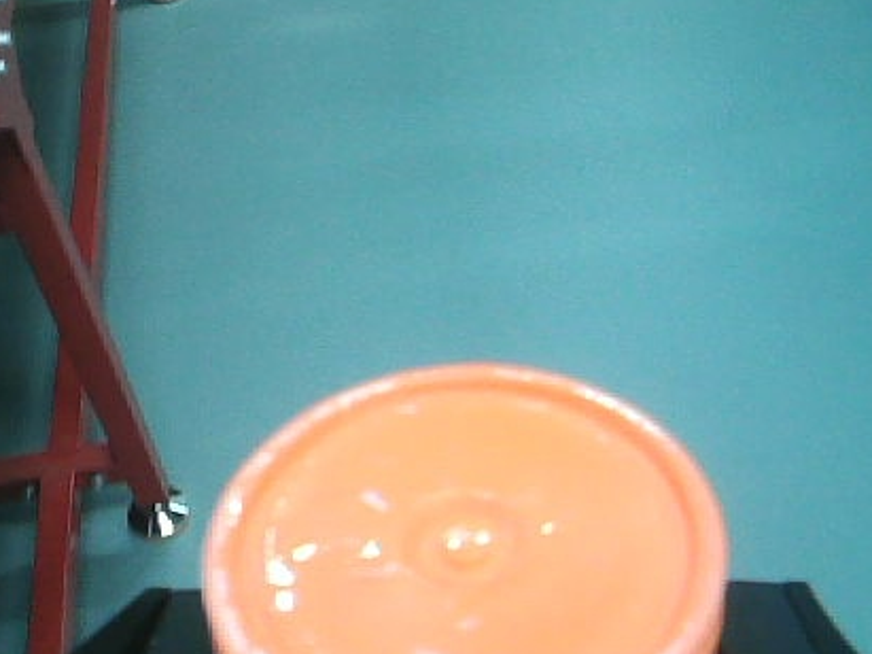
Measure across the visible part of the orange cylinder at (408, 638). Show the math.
Actual size: about 4.8 cm
Endpoints: (213, 638), (720, 638)
Size in the image = 720 - 213 = 507 px
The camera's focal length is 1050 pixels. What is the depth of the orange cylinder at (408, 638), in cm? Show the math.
Depth = focal length * actual size / size in the image = 1050 * 4.8 / 507 = 9.9 cm
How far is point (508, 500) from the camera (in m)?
0.112
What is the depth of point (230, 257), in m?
1.668
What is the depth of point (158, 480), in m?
1.277
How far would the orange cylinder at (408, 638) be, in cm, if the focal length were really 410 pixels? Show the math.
Depth = focal length * actual size / size in the image = 410 * 4.8 / 507 = 3.9 cm
